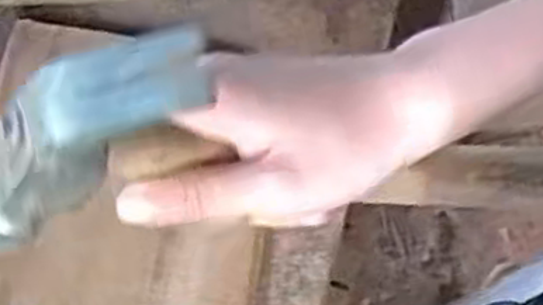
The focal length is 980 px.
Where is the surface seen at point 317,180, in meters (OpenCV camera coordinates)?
(0.016, 0.010, 0.343)

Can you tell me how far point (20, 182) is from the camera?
309 mm

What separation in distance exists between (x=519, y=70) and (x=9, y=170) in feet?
0.591

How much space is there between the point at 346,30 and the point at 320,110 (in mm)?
220

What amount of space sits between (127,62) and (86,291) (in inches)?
7.16

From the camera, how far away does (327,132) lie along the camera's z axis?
34.4 cm

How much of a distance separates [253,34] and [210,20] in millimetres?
26

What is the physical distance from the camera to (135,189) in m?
0.335

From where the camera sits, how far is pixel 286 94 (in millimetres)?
346

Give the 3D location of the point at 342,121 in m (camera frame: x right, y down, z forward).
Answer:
(0.025, -0.011, 0.347)

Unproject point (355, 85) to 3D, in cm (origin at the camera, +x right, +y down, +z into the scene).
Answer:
(2.9, -2.4, 35.4)

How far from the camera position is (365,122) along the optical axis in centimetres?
34.9

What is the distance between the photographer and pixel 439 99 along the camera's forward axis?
0.355 m

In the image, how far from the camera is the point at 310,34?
0.556 metres

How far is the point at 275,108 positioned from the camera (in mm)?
341

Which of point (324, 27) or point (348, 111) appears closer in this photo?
point (348, 111)

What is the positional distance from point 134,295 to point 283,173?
141 millimetres

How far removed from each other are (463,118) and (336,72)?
4.8 cm

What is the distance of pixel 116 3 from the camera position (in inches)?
21.48
